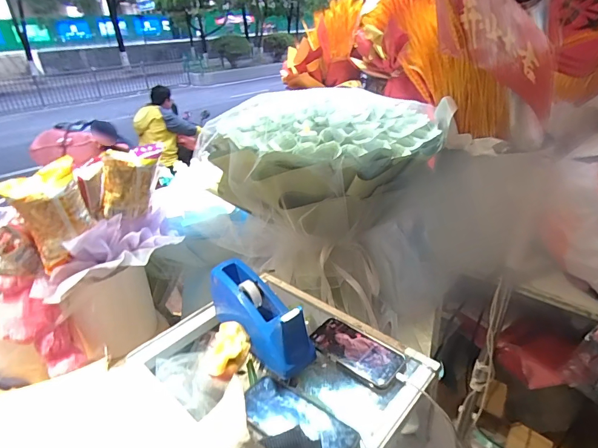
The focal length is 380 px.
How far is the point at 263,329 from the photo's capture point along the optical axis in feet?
1.91

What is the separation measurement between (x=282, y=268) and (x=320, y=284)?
10.6 centimetres

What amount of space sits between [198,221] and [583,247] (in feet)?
2.73

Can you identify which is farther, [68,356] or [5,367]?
[5,367]

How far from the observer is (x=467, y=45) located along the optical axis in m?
0.61

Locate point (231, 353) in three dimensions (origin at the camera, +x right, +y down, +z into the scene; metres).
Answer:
(-0.098, 0.186, 0.541)

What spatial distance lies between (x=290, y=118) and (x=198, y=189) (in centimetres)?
99.1

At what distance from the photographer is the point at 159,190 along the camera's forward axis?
152.2 cm

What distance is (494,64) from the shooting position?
59.6 centimetres

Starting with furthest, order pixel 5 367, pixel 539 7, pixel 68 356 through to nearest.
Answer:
1. pixel 5 367
2. pixel 68 356
3. pixel 539 7

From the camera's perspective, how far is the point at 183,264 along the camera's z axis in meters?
1.12

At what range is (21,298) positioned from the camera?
0.84 m

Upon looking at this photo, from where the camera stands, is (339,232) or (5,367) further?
(5,367)

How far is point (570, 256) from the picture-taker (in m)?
0.68

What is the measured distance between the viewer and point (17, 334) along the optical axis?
0.85 metres

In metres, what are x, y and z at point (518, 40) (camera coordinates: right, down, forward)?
(0.285, -0.238, 0.489)

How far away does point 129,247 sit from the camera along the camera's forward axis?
933mm

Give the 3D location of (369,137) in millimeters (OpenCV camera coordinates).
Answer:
(124, -151, 661)

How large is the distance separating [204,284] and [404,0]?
3.872 ft

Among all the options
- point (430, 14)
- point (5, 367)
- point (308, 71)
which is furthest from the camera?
point (308, 71)

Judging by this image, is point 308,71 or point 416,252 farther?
point 308,71

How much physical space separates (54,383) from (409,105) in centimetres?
84.9

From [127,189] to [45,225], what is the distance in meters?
0.18
